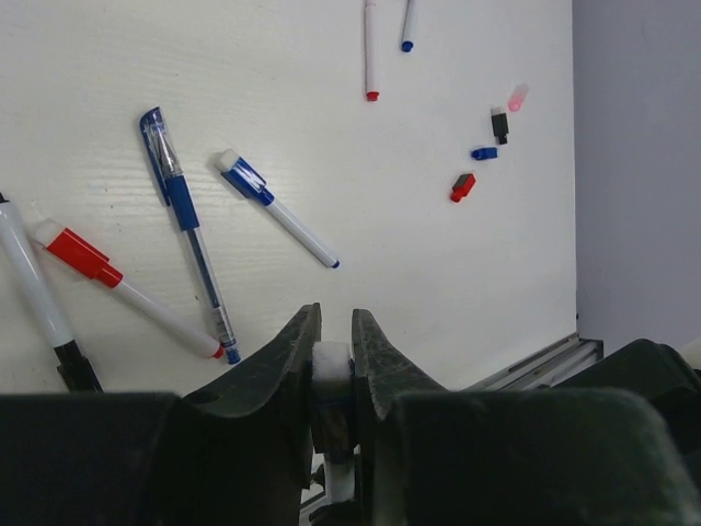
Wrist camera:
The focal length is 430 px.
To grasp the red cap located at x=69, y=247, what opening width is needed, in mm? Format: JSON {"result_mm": 13}
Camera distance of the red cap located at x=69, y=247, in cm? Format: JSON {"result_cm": 19.2}
